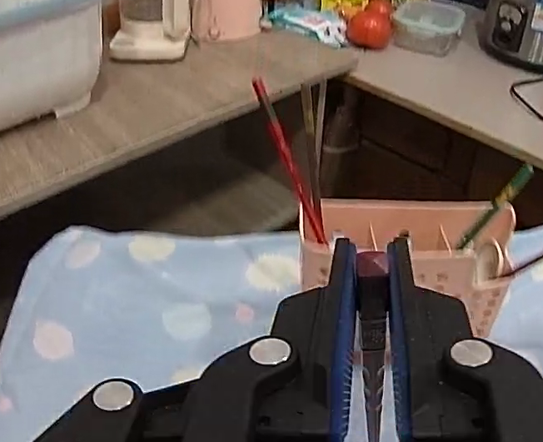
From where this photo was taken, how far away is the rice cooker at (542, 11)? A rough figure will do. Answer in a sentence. In camera coordinates, the rice cooker at (542, 11) has a depth of 85cm.
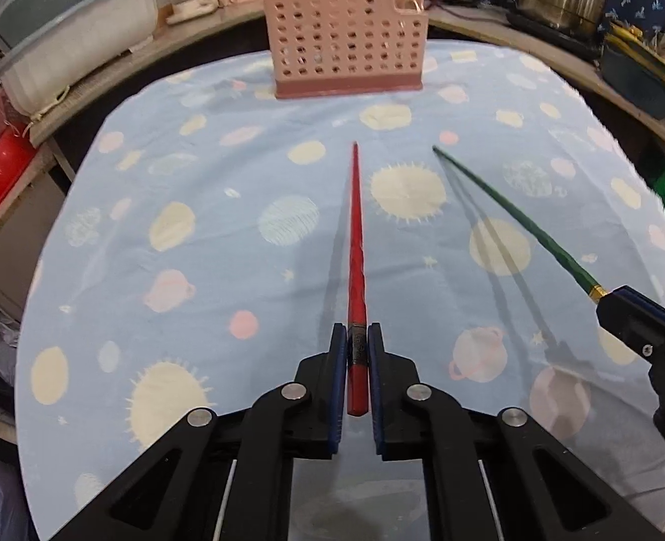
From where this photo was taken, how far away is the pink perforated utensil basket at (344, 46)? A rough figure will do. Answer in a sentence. In camera coordinates, the pink perforated utensil basket at (344, 46) has a depth of 27cm.
